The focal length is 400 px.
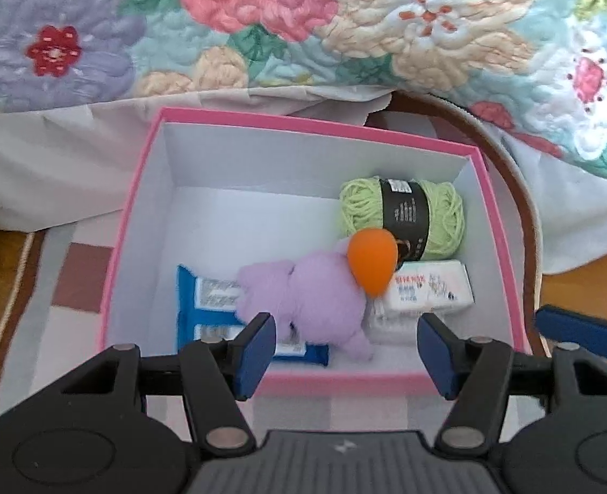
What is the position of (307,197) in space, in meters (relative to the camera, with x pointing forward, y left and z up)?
(0.409, -0.004, 0.050)

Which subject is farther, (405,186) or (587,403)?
(405,186)

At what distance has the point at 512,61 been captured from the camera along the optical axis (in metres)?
0.246

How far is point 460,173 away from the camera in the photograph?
35.5 centimetres

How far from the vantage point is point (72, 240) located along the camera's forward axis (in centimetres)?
35.8

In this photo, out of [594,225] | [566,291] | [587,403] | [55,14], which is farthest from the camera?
[566,291]

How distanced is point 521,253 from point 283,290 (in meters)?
0.268

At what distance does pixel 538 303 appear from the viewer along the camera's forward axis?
15.68 inches

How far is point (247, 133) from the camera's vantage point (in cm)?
32.8

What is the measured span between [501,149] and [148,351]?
1.182 ft

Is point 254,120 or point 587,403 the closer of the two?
point 587,403

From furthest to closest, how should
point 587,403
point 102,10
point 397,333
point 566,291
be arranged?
point 566,291 > point 397,333 > point 102,10 > point 587,403

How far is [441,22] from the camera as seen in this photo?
239 mm

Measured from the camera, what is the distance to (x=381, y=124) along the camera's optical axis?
0.420m

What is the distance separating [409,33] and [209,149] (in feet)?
0.644

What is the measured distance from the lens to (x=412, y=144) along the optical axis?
0.334 meters

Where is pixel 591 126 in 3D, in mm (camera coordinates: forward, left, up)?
(283, -259, 107)

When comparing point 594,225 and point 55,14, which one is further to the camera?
point 594,225

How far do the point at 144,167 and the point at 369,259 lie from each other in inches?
7.30

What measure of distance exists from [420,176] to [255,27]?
20.3 cm

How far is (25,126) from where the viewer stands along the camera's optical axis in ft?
0.905

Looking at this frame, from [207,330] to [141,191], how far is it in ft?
0.385

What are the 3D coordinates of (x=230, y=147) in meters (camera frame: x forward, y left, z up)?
(0.343, 0.065, 0.087)
